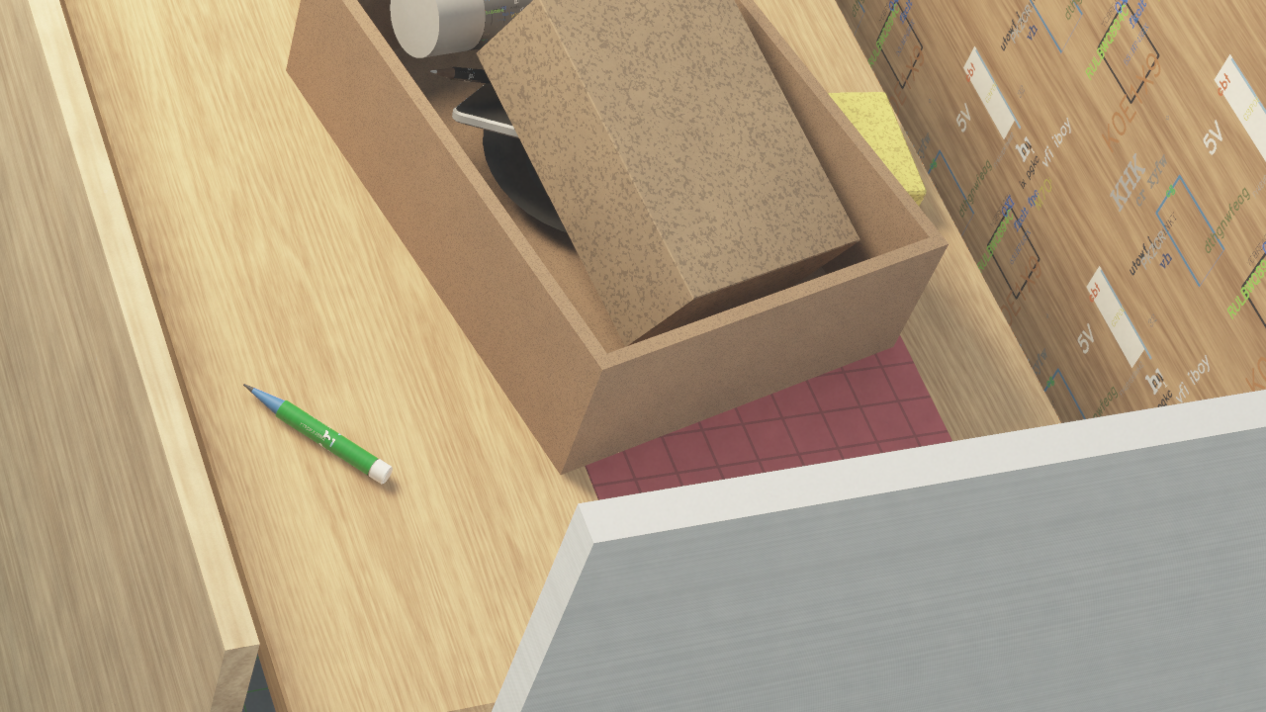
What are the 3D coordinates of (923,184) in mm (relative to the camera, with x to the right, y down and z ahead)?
(225, -133, 1948)

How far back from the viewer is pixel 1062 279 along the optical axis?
2.45 m

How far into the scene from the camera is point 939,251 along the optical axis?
1.78m

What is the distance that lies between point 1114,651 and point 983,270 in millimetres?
1265

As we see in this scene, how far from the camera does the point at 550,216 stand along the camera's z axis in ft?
6.04

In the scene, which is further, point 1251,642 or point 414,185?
point 414,185

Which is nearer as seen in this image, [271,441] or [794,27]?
[271,441]

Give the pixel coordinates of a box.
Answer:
(666, 155)

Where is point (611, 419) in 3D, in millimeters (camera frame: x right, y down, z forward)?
(-14, 43, 1698)

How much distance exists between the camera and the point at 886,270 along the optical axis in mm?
1758

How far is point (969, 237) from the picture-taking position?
102.31 inches

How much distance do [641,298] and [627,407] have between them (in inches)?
3.33

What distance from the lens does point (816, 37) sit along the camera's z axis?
6.769 ft

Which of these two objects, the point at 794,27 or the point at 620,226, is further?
the point at 794,27

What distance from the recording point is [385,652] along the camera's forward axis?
1602 millimetres

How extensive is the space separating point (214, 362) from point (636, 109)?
1.108ft

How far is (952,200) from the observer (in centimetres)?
261.9

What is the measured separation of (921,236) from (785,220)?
0.10m
